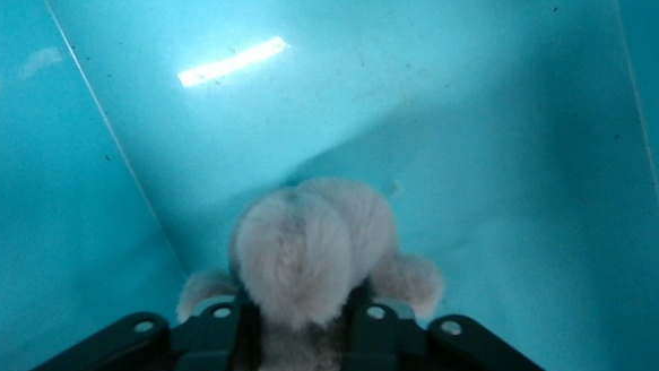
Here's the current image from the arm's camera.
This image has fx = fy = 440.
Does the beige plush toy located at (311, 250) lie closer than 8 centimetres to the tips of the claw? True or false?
True.
